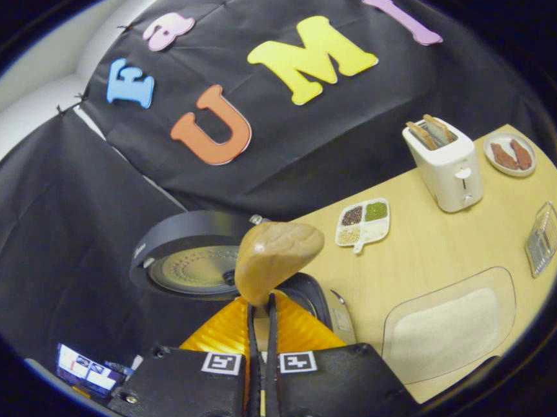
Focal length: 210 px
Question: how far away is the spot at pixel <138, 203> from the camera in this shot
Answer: Somewhere near 808 millimeters.

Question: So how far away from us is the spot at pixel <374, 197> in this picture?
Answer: Looks like 619 millimeters.

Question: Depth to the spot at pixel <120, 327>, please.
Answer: 698 millimeters, roughly.

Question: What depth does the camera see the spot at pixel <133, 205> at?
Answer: 807 millimeters or so.

